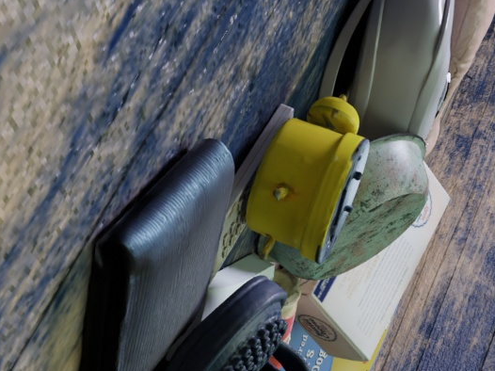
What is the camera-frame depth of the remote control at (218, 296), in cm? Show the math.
Edge pixels: (181, 336), (274, 272)
Actual span across the view ≈ 7.7 cm
Span in the image = √((274 − 181)² + (336 − 272)²) = 113 px
Focal length ≈ 860 px
Distance from the camera = focal length × actual span / span in the image = 860 × 7.7 / 113 = 58.6 cm
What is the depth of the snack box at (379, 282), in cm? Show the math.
Edge pixels: (426, 164), (334, 356)
Actual span across the view ≈ 21.0 cm
Span in the image = √((426 − 334)² + (356 − 164)²) = 213 px
Distance from the camera = focal length × actual span / span in the image = 860 × 21.0 / 213 = 84.8 cm
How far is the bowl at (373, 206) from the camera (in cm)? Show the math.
Edge pixels: (422, 140), (294, 276)
Actual span across the view ≈ 14.5 cm
Span in the image = √((422 − 294)² + (276 − 140)²) = 187 px
Distance from the camera = focal length × actual span / span in the image = 860 × 14.5 / 187 = 66.7 cm
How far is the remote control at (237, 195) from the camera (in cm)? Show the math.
Edge pixels: (282, 104), (212, 272)
Actual span across the view ≈ 11.1 cm
Span in the image = √((282 − 212)² + (272 − 104)²) = 182 px
Distance from the camera = focal length × actual span / span in the image = 860 × 11.1 / 182 = 52.5 cm
